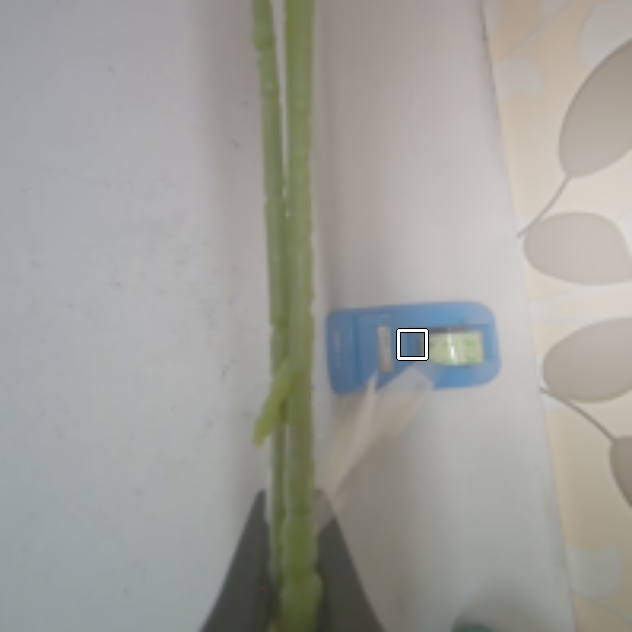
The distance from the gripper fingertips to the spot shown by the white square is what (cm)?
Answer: 16
